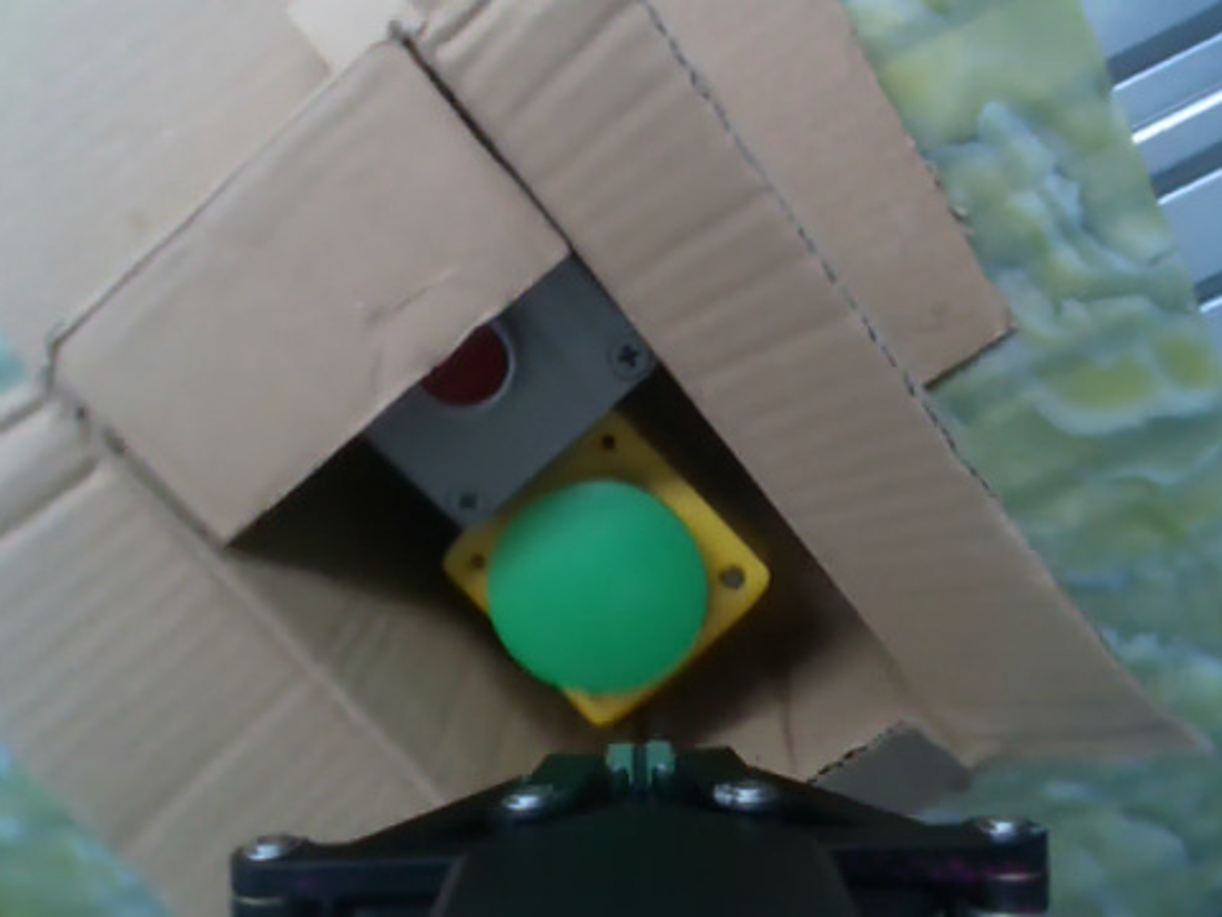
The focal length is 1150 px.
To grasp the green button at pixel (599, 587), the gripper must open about 5.6cm.
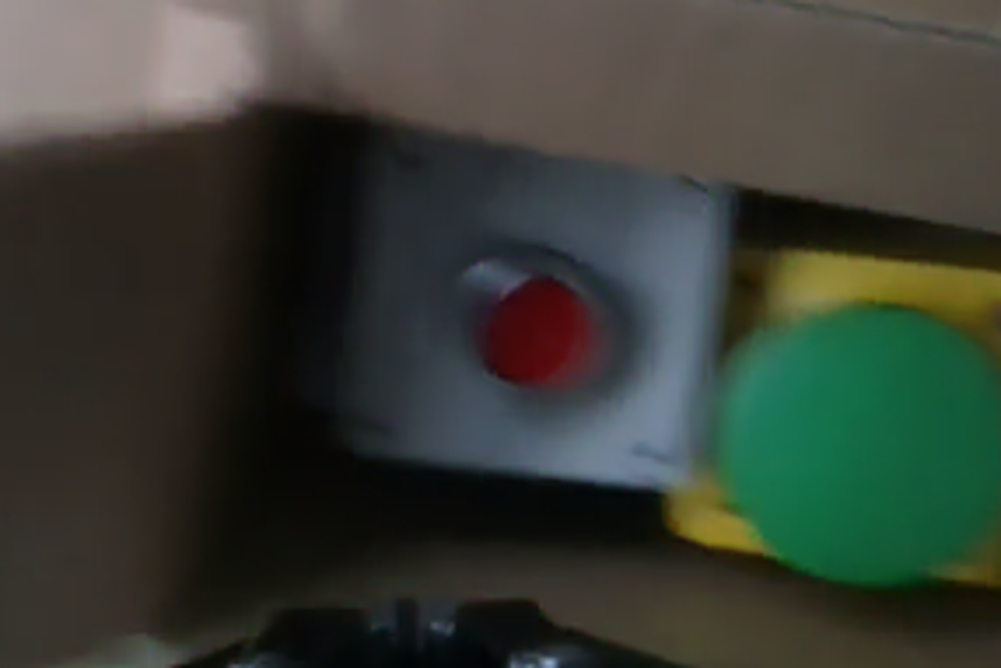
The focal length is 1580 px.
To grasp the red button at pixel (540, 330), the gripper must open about 2.2cm.
